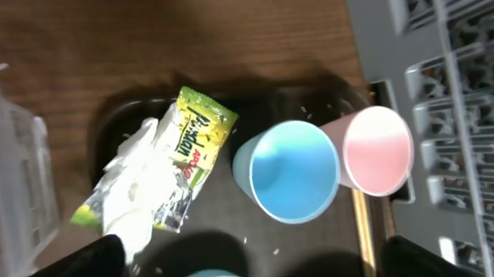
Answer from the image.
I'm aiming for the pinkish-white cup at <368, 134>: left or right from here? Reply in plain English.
Relative to the end effector, the pinkish-white cup at <368, 134> falls on the right.
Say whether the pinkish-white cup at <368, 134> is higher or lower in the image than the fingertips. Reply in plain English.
In the image, the pinkish-white cup at <368, 134> appears higher than the fingertips.
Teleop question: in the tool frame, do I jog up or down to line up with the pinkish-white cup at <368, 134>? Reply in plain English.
For pointing at the pinkish-white cup at <368, 134>, the required vertical shift in the gripper frame is down.
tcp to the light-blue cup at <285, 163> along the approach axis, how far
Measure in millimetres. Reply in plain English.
Depth-wise, along the approach, the light-blue cup at <285, 163> lies in front of the fingers by 173 mm.
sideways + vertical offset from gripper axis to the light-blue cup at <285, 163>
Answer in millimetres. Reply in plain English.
In the end effector's frame, pointing the fingers straight at the light-blue cup at <285, 163> calls for a shift of 31 mm to the right and 60 mm down.
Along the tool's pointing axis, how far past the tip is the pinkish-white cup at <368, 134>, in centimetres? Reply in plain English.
Ignoring sideways offset, the pinkish-white cup at <368, 134> is ahead of the fingertips along the tool axis by 18.1 cm.
